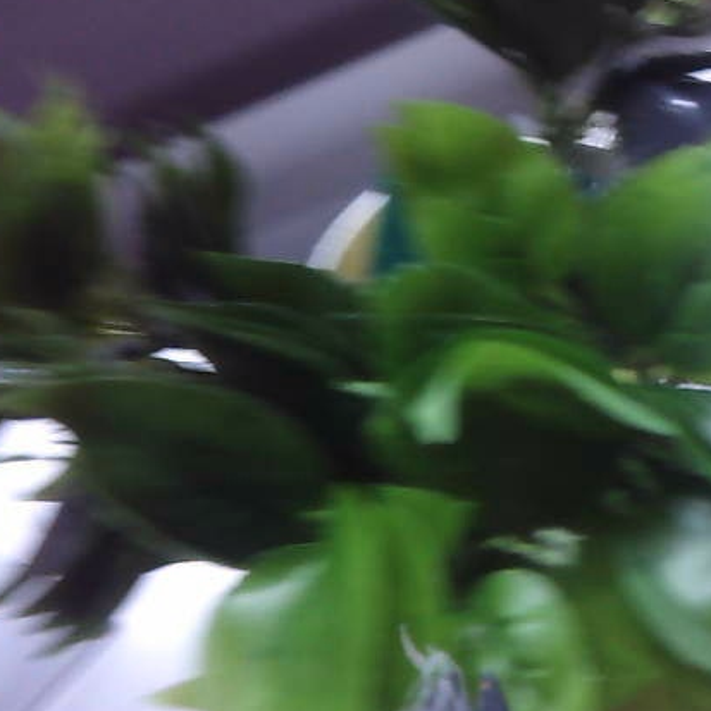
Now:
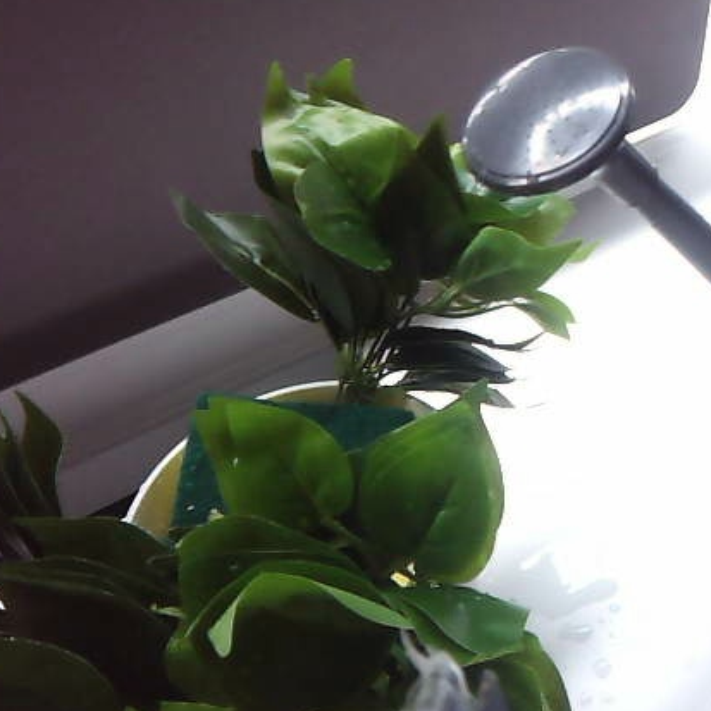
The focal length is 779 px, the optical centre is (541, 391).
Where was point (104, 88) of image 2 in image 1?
out of view
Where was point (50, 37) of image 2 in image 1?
out of view
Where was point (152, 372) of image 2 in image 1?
[326, 123]
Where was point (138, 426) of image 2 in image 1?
[315, 182]
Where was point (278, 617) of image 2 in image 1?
[499, 397]
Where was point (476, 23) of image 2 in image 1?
out of view
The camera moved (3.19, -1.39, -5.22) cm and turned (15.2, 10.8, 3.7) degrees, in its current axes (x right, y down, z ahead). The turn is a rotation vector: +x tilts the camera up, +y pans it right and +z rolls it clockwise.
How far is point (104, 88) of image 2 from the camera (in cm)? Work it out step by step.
Match in image 1: out of view, so can't triangulate
Depth by eye ~ 45.8 cm
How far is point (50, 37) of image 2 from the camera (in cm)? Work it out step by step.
Match in image 1: out of view, so can't triangulate
Depth by eye ~ 42.6 cm
